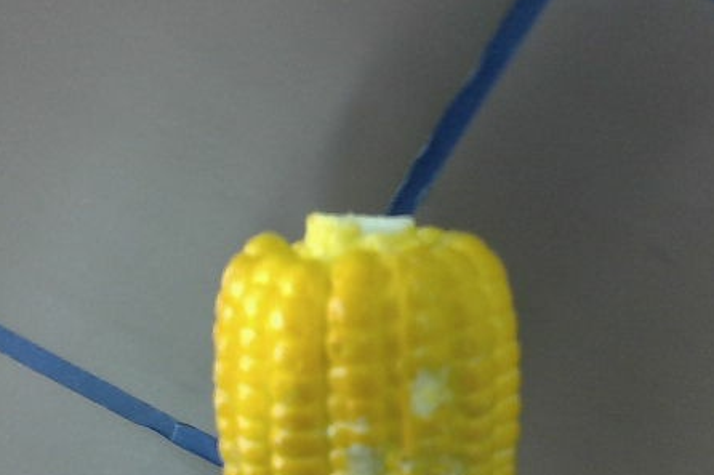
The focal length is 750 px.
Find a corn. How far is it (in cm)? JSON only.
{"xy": [367, 341], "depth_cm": 11.7}
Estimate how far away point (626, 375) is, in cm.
26.8
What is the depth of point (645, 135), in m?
0.243
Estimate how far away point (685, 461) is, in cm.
27.8
